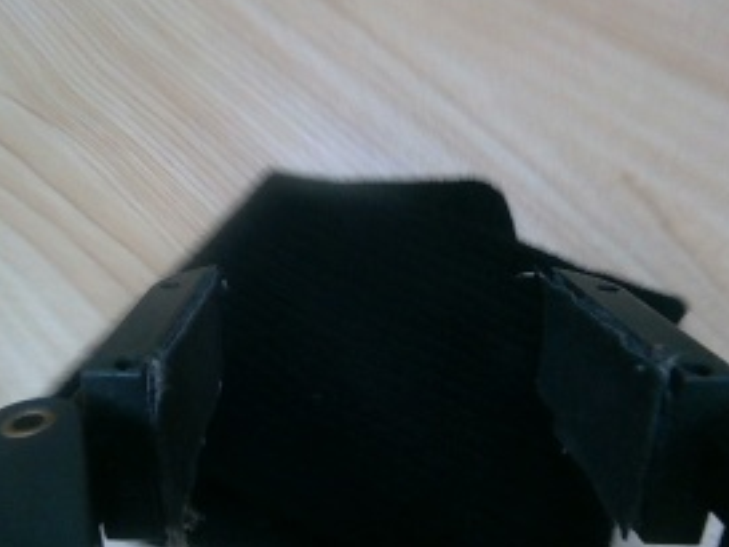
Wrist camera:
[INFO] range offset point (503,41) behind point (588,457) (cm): 8.8
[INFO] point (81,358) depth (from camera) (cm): 13.3
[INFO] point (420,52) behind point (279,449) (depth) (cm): 7.0
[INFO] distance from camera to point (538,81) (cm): 16.8
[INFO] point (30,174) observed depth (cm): 15.7
